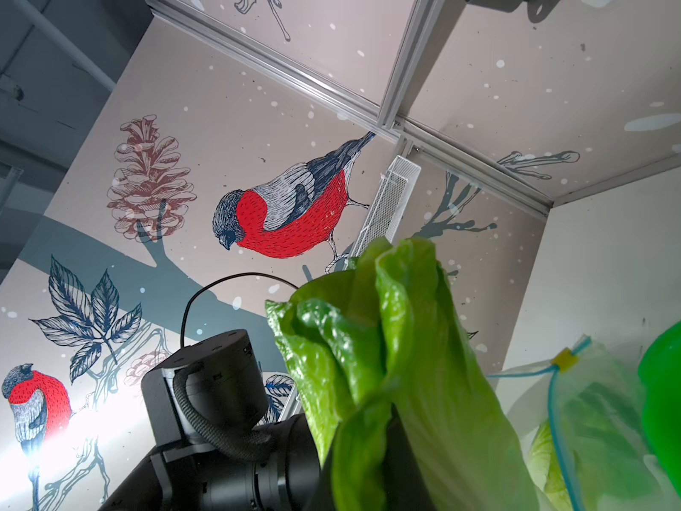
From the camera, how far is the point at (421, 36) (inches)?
15 inches
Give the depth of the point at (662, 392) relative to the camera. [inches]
9 inches
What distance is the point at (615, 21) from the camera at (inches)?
12 inches
